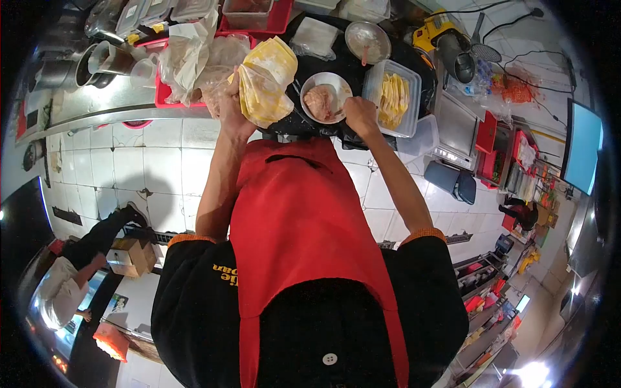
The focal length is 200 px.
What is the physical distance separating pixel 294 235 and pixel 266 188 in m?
0.144

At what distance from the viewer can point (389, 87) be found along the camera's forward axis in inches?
19.30

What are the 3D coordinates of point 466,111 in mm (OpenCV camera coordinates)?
(889, -463, 768)

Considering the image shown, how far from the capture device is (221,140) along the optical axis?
1.105 feet

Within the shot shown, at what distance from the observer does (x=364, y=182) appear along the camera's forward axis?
1.758 metres

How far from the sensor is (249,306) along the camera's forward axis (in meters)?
0.181

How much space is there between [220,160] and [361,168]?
1526 millimetres

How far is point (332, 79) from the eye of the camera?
579 mm

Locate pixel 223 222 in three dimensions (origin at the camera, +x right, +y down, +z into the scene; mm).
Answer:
(-171, 58, 388)

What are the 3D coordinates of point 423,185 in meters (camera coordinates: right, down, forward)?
(1.277, -0.108, 1.916)

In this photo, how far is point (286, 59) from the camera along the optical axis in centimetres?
27.9

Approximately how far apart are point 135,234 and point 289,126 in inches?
69.78

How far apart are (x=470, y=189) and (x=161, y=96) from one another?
218.5 cm

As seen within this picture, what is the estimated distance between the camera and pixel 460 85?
64.0 centimetres

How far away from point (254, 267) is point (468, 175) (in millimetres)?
1966

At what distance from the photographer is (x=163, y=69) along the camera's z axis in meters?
0.380

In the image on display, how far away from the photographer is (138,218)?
137.8cm

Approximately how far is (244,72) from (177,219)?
162.7 cm
